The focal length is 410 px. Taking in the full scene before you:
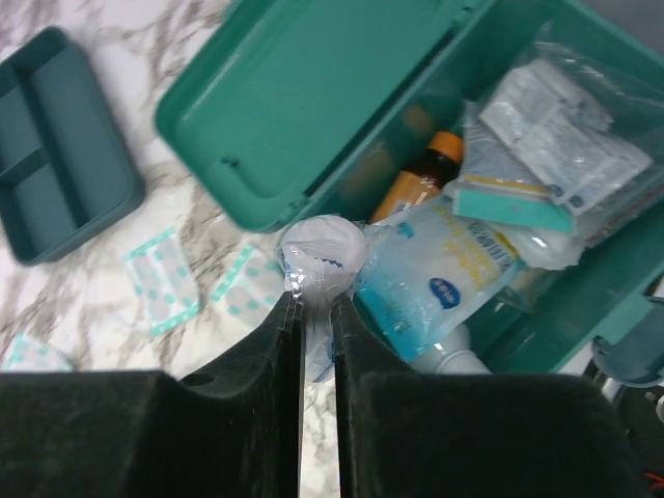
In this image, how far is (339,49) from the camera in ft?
0.917

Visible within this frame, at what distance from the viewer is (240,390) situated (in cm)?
6.5

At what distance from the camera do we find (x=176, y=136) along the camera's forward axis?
12.17 inches

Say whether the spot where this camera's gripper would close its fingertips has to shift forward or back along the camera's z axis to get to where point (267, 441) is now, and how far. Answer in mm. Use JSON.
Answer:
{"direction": "back", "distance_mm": 78}

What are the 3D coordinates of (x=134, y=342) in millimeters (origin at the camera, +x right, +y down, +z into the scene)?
(-198, 90, 398)

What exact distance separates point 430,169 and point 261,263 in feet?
0.559

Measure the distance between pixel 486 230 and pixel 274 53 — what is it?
0.660 ft

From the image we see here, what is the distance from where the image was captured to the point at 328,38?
285mm

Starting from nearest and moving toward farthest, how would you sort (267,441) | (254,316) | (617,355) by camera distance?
1. (267,441)
2. (617,355)
3. (254,316)

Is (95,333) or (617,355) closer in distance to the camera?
(617,355)

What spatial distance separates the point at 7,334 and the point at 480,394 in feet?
1.805

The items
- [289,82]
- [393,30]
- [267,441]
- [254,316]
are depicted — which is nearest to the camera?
[267,441]

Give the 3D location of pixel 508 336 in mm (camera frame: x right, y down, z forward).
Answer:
(130, 63, 303)

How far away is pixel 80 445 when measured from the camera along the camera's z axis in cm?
3.0

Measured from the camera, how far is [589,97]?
23.8cm

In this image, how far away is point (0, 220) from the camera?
0.415m

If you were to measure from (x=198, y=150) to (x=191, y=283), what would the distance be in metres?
0.140

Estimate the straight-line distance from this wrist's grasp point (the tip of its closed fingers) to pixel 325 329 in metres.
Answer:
0.009

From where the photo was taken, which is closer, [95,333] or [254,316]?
[254,316]

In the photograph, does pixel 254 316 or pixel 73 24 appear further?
pixel 73 24

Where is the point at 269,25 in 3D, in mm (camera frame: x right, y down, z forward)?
(-51, -173, 309)

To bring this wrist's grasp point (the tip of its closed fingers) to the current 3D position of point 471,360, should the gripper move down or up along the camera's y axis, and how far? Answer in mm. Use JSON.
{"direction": "down", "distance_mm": 46}

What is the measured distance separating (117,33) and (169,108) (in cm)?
19.6

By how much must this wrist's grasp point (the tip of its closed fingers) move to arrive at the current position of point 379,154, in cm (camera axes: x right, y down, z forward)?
(3.3, -8.1, 10.7)

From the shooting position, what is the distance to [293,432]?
10.8 centimetres

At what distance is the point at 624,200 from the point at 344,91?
18.3 cm

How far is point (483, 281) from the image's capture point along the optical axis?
0.863 ft
